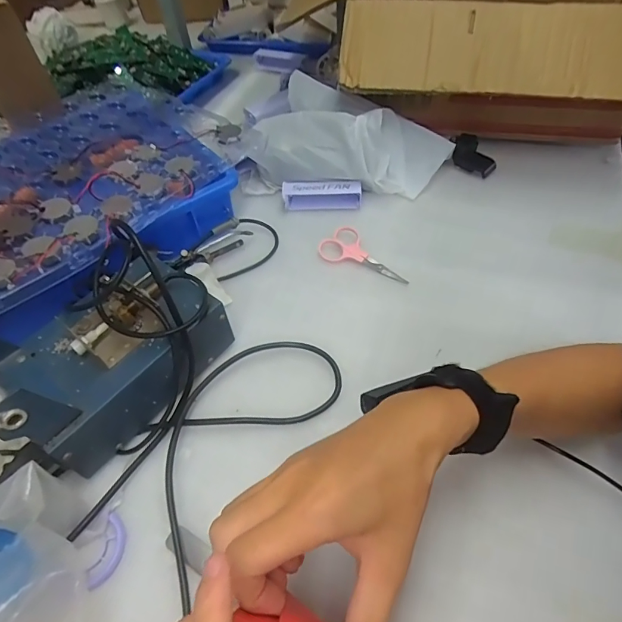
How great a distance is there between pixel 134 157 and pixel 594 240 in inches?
21.42

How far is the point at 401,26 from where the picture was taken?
541 millimetres

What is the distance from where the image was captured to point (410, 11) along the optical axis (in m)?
0.513

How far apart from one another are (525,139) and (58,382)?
25.97 inches

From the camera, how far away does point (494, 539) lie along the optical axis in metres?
0.334

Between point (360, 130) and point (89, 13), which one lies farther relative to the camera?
point (89, 13)

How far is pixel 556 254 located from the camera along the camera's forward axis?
503mm

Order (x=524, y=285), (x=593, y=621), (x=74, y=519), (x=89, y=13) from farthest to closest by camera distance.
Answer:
(x=89, y=13) → (x=524, y=285) → (x=74, y=519) → (x=593, y=621)

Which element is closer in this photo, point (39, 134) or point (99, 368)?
point (99, 368)

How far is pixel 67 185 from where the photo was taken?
1.553 ft

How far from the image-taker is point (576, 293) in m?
0.455

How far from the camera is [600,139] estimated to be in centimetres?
61.4

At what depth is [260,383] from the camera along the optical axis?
42.1 centimetres

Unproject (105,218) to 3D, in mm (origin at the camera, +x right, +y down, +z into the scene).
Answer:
(-206, -92, 435)

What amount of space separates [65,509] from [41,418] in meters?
0.083

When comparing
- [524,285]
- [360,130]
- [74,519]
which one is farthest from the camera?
[360,130]

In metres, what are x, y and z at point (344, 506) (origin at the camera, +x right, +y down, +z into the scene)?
(0.016, 0.097, 0.217)

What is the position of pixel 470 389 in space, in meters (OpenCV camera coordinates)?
(0.102, 0.050, 0.279)

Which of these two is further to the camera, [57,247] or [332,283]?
[332,283]

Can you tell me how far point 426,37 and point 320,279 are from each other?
32.9cm

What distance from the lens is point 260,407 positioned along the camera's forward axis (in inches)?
16.01

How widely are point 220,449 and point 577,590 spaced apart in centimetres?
28.8

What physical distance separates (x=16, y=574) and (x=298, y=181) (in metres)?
0.479
